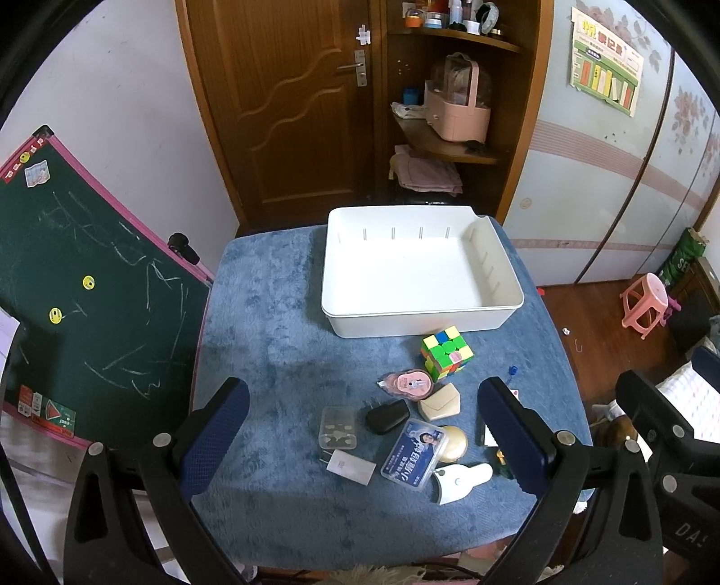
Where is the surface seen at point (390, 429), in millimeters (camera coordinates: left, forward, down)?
(-40, 343, 172)

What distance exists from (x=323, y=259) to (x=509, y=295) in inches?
13.98

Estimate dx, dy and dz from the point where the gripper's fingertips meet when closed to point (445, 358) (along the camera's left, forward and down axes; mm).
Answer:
(-116, 231, 44)

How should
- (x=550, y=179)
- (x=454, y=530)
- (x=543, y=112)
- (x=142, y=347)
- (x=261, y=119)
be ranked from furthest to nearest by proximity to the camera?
(x=261, y=119) → (x=550, y=179) → (x=543, y=112) → (x=142, y=347) → (x=454, y=530)

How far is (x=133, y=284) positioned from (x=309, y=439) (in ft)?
1.572

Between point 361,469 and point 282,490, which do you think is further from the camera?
point 282,490

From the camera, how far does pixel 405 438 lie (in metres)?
0.321

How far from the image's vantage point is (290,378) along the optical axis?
408 mm

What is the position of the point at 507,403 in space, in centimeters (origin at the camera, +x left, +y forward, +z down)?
(-5.2, 8.3, 3.6)

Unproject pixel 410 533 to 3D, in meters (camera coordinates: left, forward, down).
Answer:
(-0.065, 0.267, 0.309)

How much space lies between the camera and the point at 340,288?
0.502 m

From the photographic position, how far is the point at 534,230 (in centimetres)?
94.9

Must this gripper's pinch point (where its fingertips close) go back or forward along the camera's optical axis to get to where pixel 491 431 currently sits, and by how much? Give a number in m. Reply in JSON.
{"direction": "back", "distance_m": 0.039}

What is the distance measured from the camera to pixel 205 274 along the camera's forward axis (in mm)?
667

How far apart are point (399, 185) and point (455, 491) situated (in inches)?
44.48

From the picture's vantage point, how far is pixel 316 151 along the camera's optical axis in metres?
1.247

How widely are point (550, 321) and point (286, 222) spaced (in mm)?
1512

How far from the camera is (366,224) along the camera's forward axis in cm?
53.5

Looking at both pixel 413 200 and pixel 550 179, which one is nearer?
pixel 550 179

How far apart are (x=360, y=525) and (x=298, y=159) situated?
1468 millimetres

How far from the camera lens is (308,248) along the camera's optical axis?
1.854 feet

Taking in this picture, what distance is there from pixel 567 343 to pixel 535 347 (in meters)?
1.003

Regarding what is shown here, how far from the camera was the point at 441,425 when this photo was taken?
1.166 feet

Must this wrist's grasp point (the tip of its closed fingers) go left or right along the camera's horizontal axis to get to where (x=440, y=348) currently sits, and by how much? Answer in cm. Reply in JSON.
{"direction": "right", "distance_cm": 11.1}

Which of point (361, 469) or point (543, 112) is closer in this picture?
point (361, 469)

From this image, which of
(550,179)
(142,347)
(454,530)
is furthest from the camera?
(550,179)

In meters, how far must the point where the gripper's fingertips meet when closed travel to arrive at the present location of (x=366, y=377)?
0.286
